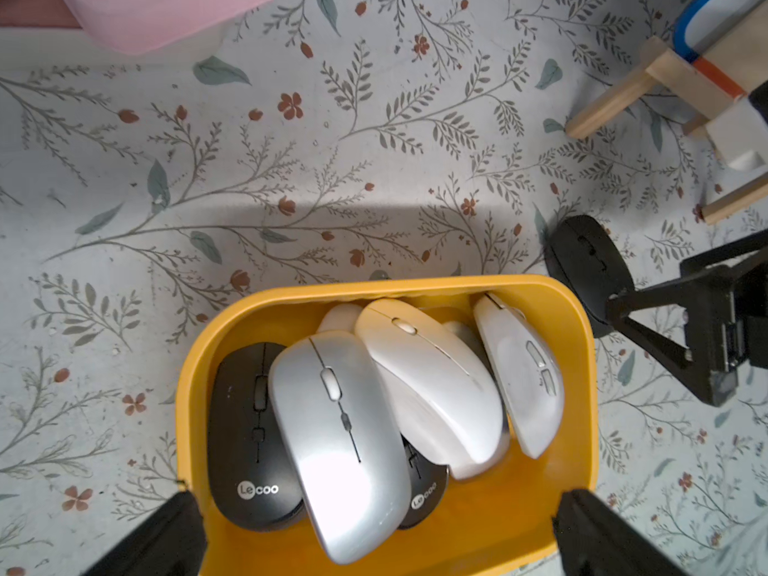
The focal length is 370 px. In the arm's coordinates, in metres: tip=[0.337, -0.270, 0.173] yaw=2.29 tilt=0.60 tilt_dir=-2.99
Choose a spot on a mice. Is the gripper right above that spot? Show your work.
Mice: pixel (340, 444)
Going straight down, the gripper lands at: (313, 417)
Error right in the image ≈ 0.013 m
Error up in the image ≈ -0.013 m
Image right, in the arm's axes = (cos(yaw), sin(yaw)) = (cos(2.29), sin(2.29)) = (-0.659, 0.752)
Image up, in the arm's axes = (-sin(yaw), cos(yaw)) = (-0.752, -0.659)
Move = error right × image right + error up × image up = 0.013 × (-0.659, 0.752) + (-0.013) × (-0.752, -0.659) = (0.001, 0.018) m
New position = tip + move = (0.337, -0.270) + (0.001, 0.018) = (0.338, -0.252) m
Length of the move = √(0.001² + 0.018²) = 0.018 m
Lined up (within 0.02 m)? 0.018 < 0.02, so yes
